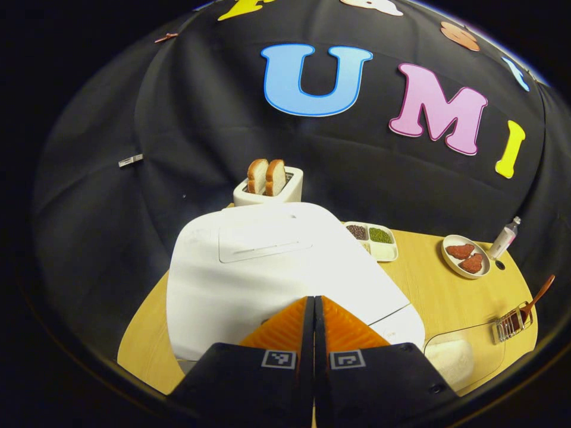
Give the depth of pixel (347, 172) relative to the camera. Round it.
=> The camera is 55 cm from pixel (347, 172).
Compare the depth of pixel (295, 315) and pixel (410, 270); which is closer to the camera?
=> Pixel (295, 315) is in front.
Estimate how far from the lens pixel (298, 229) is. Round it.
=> It's about 24 cm away.
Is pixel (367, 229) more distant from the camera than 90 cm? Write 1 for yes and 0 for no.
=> 0
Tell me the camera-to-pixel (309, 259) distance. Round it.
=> About 20 cm from the camera.
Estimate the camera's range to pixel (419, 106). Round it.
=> Somewhere near 36 cm.
